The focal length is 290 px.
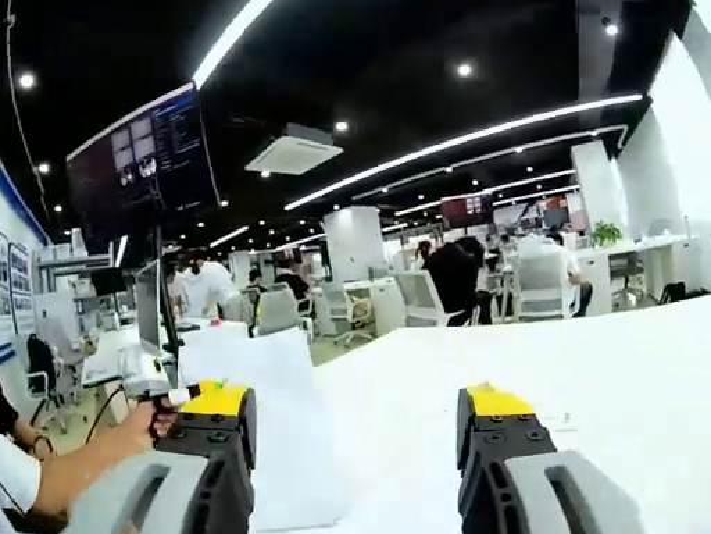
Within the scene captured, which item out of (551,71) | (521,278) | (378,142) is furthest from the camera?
(378,142)

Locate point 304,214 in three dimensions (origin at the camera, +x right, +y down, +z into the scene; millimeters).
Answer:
(-1016, -1041, 5738)

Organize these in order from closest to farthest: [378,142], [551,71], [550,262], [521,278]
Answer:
1. [550,262]
2. [521,278]
3. [551,71]
4. [378,142]

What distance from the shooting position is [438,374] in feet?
2.14

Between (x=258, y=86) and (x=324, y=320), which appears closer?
(x=258, y=86)

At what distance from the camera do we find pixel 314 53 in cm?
222.2

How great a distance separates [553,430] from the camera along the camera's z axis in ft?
1.02

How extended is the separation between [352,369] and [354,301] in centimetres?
304.6

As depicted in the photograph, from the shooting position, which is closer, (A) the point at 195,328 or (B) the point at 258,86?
(A) the point at 195,328

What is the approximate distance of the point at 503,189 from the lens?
562.1 centimetres

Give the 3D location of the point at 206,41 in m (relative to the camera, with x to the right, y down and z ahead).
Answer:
(-1.206, -1.806, 1.591)

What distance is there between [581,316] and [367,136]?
3.70 m

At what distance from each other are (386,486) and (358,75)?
3.34 m

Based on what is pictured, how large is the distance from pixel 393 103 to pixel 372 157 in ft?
5.15

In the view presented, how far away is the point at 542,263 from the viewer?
193.5 centimetres

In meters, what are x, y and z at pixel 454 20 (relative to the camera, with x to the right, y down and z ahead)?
(0.929, -2.292, 1.879)

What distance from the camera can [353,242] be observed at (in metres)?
5.55

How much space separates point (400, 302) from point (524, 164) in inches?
175.84

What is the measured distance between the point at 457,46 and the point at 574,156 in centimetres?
351.3

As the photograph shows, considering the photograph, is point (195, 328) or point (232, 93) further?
point (232, 93)

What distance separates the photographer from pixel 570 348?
56.4 cm

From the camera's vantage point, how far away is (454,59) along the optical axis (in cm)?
248.2

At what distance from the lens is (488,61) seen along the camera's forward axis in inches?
98.25
